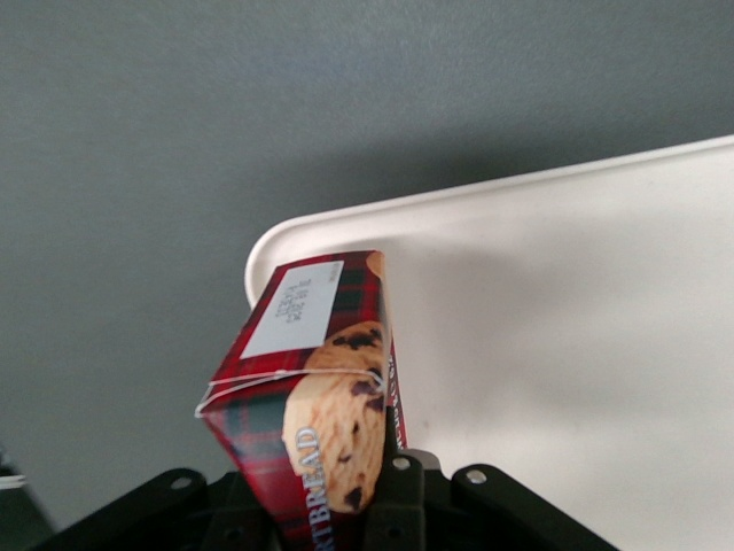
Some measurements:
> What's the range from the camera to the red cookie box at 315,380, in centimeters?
It's about 9.1 cm away.
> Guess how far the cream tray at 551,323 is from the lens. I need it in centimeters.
Somewhere near 21.6 cm.
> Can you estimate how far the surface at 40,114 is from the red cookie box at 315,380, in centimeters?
Best guess: 21.1 cm.
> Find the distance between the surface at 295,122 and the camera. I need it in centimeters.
Its depth is about 19.7 cm.
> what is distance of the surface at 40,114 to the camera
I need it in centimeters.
Its depth is about 20.9 cm.
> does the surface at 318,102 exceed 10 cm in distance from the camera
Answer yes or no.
yes
